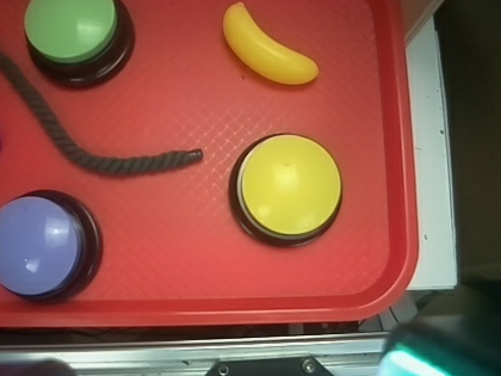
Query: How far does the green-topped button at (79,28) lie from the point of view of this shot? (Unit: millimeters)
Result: It's about 281mm away.
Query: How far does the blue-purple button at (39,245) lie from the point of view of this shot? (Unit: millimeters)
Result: It's about 270mm away.
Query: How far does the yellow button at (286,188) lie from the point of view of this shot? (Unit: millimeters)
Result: It's about 282mm away.
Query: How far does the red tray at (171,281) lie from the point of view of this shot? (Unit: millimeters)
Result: It's about 305mm away.
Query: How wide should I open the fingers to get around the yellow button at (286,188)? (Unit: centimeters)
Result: Roughly 7.4cm.
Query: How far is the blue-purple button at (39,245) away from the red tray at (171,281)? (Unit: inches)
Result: Roughly 3.8in.
